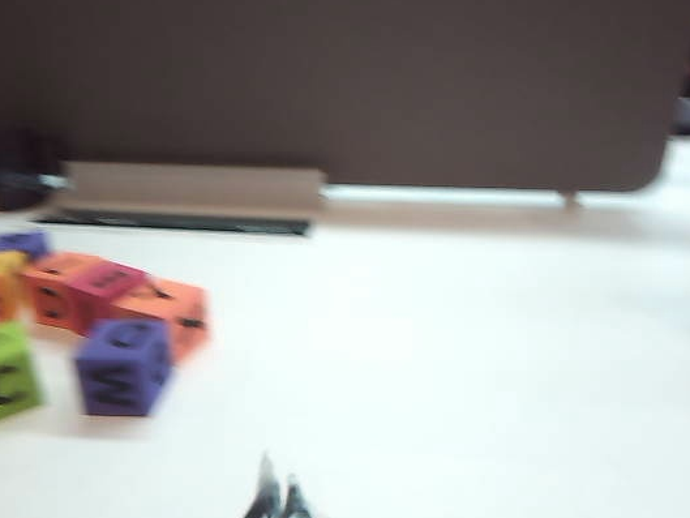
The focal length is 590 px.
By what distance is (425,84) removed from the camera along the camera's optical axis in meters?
0.723

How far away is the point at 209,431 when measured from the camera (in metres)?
0.402

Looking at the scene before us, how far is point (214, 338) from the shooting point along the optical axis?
1.663ft

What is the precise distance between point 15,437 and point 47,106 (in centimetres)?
57.1

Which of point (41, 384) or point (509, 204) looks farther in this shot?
point (509, 204)

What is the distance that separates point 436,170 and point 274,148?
218 millimetres

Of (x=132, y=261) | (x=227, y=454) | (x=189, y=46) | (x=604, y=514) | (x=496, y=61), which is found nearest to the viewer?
(x=604, y=514)

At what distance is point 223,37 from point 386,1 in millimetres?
205

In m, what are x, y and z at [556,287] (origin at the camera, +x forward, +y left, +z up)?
(0.577, -0.204, -0.028)

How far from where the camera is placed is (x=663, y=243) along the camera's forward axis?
66.3cm

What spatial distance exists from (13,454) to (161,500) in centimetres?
11.5

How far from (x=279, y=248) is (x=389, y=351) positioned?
0.236 metres

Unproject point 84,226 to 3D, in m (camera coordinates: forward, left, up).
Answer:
(0.748, 0.330, 0.041)

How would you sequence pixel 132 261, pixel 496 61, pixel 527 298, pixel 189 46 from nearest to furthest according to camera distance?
pixel 527 298, pixel 132 261, pixel 496 61, pixel 189 46

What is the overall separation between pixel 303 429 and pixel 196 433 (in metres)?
0.073

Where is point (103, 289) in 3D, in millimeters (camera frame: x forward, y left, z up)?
(490, 200, -25)

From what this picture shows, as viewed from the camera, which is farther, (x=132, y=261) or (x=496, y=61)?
(x=496, y=61)

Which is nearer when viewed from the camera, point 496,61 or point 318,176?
point 496,61

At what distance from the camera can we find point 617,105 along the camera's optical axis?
697 millimetres

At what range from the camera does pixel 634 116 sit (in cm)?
70.0

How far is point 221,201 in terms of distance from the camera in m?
0.798

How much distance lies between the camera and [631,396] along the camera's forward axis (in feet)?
1.407

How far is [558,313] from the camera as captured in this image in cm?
53.4
